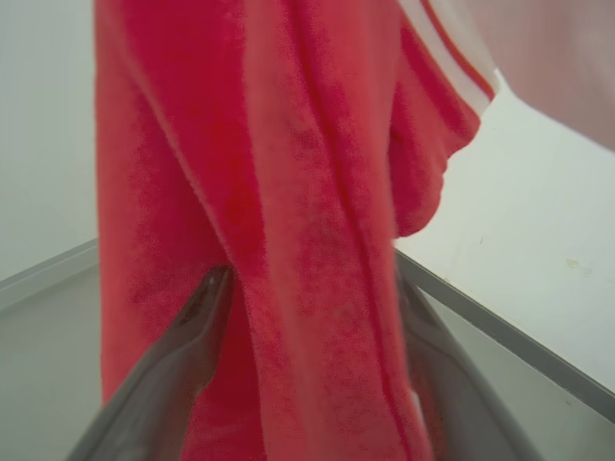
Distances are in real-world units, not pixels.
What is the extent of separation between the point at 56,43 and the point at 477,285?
2.416 feet

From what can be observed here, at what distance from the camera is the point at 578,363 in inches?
19.91

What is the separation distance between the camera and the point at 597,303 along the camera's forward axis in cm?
45.6

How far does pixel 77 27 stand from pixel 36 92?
0.377 feet

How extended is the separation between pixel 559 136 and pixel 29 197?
78.6 cm

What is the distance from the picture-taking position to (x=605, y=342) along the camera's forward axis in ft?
1.527

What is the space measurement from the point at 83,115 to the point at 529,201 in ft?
2.255

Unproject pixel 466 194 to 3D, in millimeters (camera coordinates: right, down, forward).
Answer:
(233, -52, 543)

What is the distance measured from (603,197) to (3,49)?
789 mm

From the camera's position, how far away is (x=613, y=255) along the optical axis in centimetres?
42.1

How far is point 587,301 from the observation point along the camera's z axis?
46.4cm

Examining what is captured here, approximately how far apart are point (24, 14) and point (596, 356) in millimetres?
908

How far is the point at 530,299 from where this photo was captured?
0.527m

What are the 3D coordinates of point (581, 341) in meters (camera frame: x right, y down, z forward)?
(0.378, 0.154, 0.492)

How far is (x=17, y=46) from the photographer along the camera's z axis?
1.693 ft

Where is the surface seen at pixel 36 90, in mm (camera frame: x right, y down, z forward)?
(-407, -210, 559)

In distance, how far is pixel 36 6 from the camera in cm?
50.5

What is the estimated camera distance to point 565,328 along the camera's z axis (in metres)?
0.502
